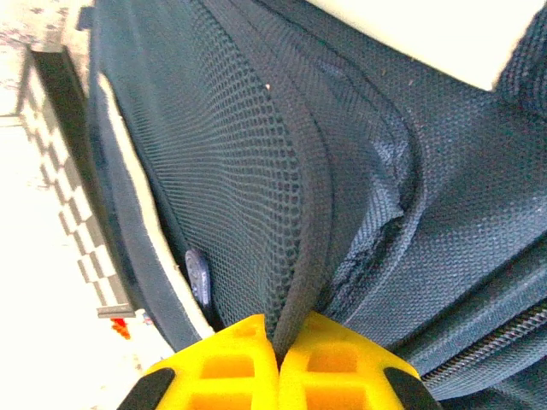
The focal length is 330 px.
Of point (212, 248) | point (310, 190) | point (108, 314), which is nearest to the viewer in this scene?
point (310, 190)

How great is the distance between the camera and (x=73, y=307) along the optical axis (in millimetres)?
580

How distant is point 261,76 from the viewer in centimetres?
8.3

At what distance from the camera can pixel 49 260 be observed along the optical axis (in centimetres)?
57.6

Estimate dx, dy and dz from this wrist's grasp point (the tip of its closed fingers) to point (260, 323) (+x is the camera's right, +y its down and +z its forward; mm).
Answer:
(-5, -6, -10)

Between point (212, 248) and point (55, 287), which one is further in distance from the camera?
point (55, 287)

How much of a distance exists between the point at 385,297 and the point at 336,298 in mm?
17

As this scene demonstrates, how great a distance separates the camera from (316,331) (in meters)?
0.078

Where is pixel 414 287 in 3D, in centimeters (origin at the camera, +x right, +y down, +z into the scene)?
(4.3, 2.5, 10.1)

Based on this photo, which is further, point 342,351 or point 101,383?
point 101,383

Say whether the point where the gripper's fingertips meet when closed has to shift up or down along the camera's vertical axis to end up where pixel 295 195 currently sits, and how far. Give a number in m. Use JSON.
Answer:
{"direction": "up", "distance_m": 0.038}

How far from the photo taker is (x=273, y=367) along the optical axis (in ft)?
0.212

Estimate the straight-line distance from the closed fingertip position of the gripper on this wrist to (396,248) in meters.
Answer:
0.041

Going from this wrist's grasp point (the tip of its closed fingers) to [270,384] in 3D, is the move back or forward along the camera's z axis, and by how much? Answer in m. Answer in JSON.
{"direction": "back", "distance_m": 0.034}

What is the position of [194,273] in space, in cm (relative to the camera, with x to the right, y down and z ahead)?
(-3.6, 3.1, 15.0)

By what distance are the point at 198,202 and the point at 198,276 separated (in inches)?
1.27

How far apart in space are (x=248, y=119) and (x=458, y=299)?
0.082 meters

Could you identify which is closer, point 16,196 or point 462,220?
point 462,220

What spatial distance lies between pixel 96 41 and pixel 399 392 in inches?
9.89

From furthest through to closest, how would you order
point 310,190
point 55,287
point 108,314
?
point 55,287 > point 108,314 > point 310,190

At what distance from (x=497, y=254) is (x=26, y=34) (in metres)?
0.589

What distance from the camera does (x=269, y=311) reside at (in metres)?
0.081

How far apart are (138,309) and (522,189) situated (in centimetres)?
41.7

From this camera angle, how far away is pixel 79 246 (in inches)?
19.25

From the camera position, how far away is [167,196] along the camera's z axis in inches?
6.79

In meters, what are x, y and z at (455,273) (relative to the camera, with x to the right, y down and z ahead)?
(0.053, 0.020, 0.097)

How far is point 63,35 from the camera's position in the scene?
42.3 centimetres
